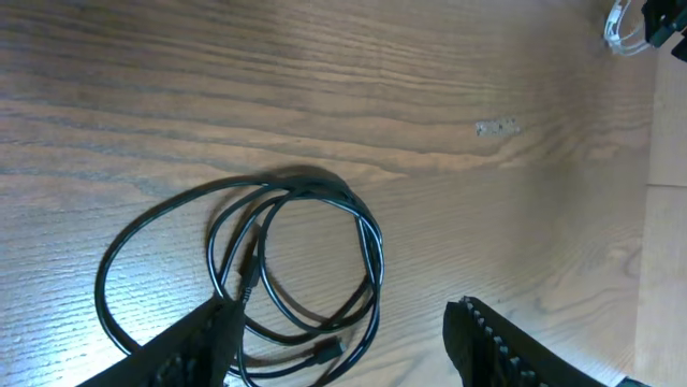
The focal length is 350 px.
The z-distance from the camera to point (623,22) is 540 mm.
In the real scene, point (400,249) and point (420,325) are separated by 85 mm, point to point.
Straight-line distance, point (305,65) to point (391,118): 88 mm.
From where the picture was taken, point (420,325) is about 341 mm away.
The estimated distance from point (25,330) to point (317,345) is 179 mm.
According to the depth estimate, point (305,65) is 248 mm from the camera.
